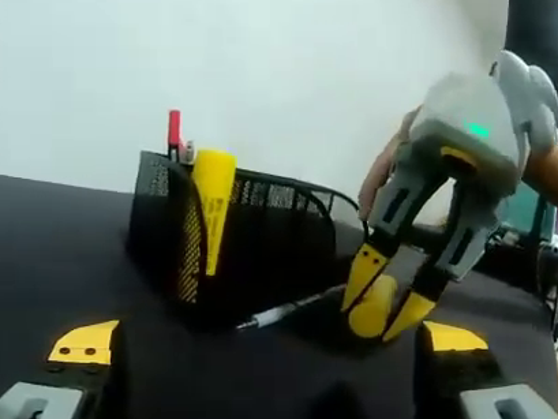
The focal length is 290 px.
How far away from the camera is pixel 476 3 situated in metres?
1.30

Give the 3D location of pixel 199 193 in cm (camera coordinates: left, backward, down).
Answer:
(5.2, -18.7, -1.1)

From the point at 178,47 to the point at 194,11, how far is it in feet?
0.31

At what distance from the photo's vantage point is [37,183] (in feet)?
1.23

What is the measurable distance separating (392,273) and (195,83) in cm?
52.2

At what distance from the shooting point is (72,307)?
0.14 meters

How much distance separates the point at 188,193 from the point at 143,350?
0.329 feet

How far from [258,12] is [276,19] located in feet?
0.19

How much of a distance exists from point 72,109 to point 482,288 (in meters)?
0.79

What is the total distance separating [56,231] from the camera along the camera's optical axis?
9.29 inches

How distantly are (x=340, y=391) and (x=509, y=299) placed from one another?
411 mm

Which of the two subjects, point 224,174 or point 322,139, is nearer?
point 224,174

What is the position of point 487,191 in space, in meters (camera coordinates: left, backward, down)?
(-0.126, -0.141, -0.010)

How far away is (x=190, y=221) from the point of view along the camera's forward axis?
0.601ft

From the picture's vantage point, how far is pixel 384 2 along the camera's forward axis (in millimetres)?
861

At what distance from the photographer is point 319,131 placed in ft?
2.68

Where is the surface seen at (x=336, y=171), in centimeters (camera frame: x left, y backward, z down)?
(-18.3, -90.8, -12.2)

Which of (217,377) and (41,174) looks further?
(41,174)

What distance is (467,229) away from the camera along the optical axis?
0.527 feet

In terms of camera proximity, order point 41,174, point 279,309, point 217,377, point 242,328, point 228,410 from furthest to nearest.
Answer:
point 41,174 > point 279,309 > point 242,328 > point 217,377 > point 228,410

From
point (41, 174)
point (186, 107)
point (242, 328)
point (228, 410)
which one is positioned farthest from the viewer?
point (186, 107)

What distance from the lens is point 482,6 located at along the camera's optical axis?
4.252 ft
